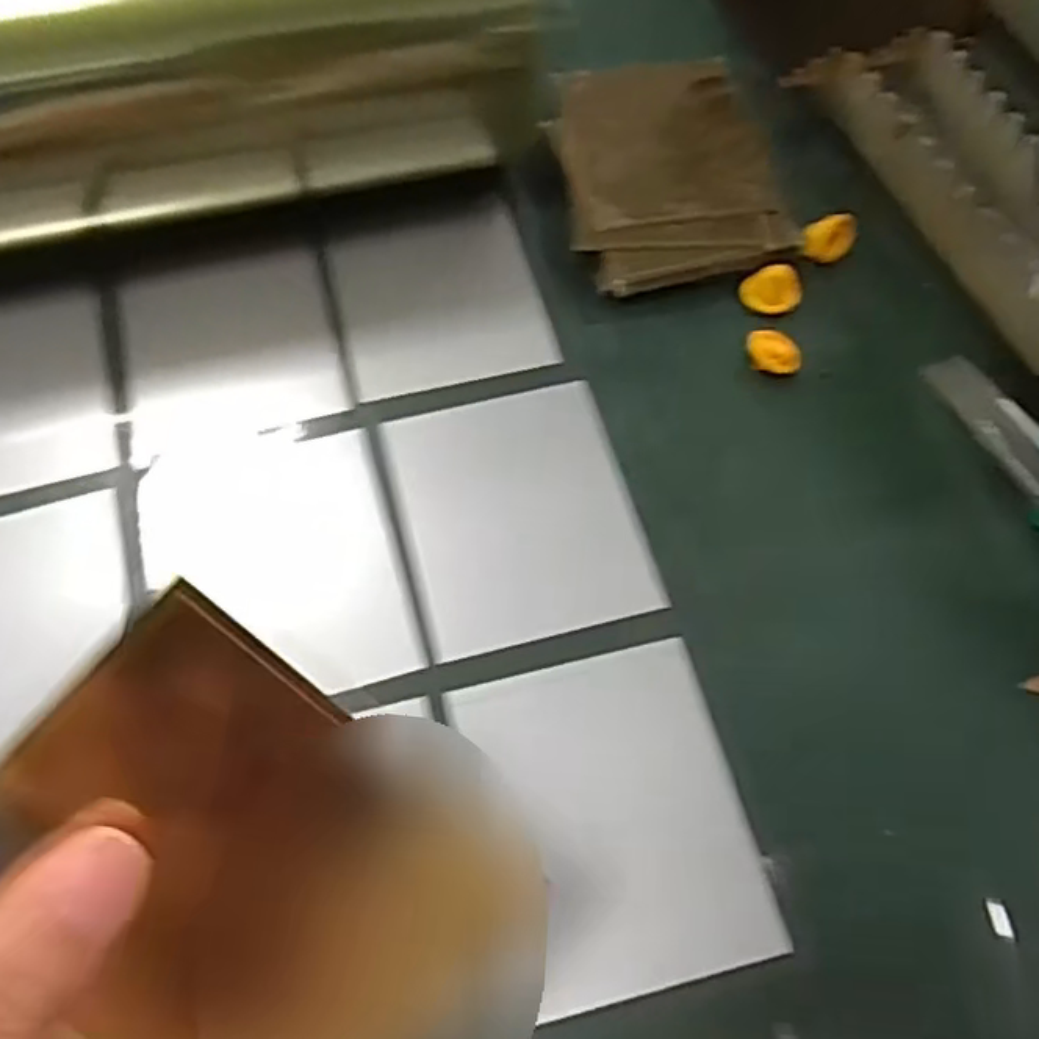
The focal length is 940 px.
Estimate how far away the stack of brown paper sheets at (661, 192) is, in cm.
41.6
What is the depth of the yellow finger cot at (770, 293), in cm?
38.4
